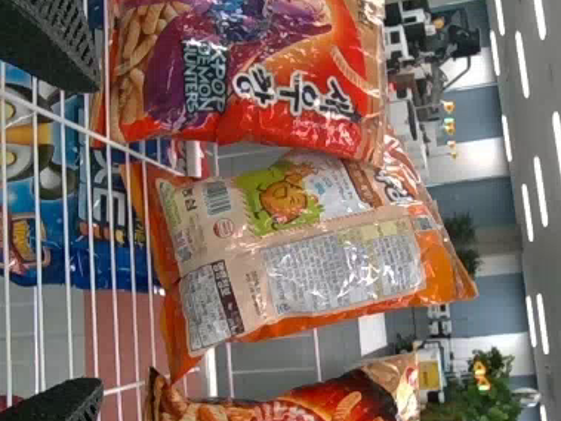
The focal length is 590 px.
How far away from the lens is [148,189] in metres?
0.446

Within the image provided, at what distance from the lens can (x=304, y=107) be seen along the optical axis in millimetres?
421

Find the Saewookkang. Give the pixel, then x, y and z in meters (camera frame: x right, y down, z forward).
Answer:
(253, 49), at (-0.018, -0.112, 0.414)

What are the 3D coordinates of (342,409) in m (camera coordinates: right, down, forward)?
(0.043, 0.138, 0.397)

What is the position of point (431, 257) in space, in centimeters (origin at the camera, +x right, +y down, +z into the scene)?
(11.3, 3.5, 42.7)

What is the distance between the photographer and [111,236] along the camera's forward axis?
0.466 m

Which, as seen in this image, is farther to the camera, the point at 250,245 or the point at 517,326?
the point at 517,326

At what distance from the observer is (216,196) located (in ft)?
1.366

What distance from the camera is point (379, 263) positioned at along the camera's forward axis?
0.414 metres

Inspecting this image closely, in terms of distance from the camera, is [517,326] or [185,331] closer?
[185,331]

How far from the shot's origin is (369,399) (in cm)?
40.8

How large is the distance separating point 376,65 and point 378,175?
0.088m

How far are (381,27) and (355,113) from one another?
3.75 inches

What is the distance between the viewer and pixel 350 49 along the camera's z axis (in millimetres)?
440

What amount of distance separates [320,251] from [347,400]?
0.107 meters

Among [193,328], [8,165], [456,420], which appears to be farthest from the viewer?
[456,420]

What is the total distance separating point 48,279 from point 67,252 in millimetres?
27

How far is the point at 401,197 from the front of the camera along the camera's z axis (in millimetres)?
442
